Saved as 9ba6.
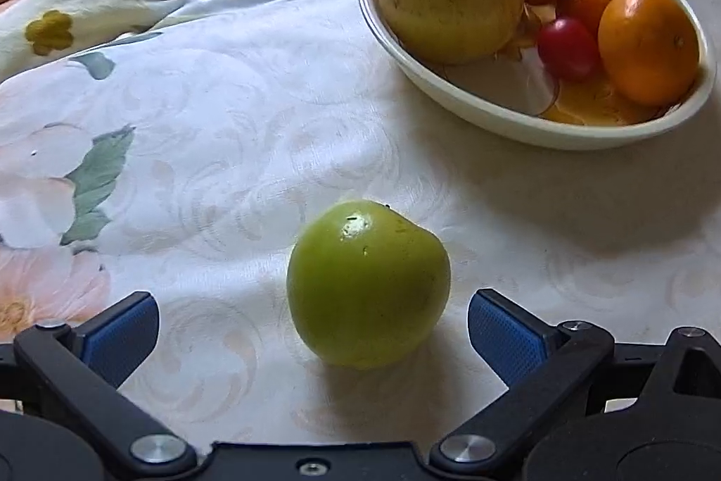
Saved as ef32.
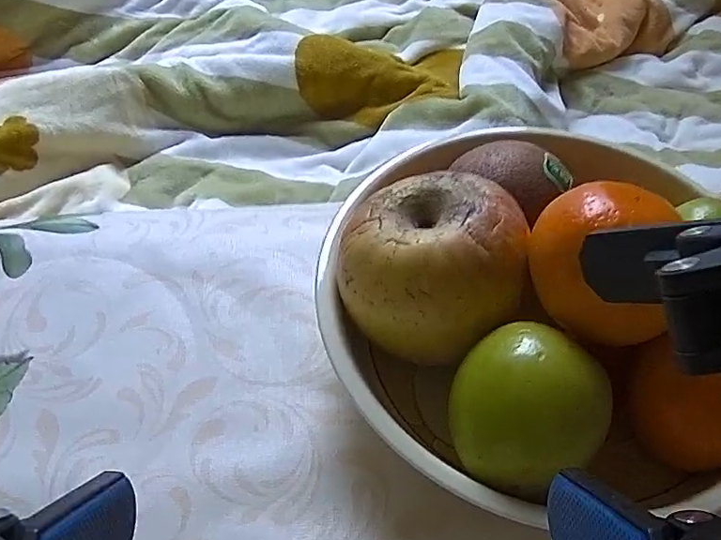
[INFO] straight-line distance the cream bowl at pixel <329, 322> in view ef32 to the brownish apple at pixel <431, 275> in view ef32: 4.2 cm
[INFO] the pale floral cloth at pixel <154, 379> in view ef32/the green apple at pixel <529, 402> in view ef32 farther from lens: the pale floral cloth
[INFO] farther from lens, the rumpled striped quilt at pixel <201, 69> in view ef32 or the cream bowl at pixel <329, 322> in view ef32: the rumpled striped quilt
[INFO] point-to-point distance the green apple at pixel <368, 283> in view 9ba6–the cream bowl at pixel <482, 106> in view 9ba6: 9.1 cm
